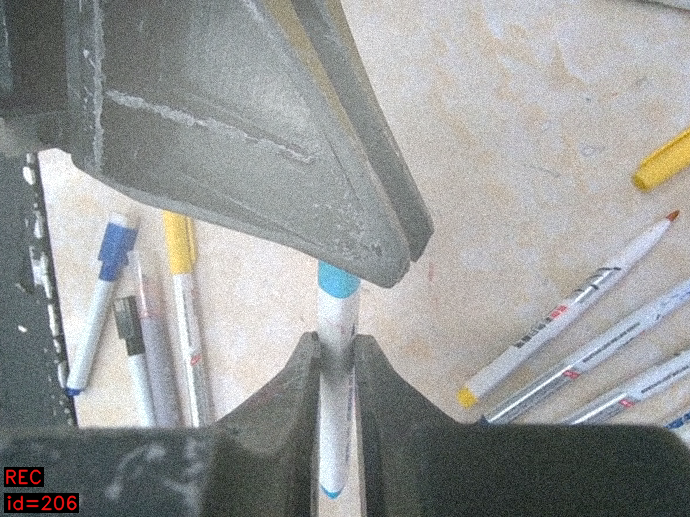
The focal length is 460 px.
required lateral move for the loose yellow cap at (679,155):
right
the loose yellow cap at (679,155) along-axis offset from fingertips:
0.095 meters
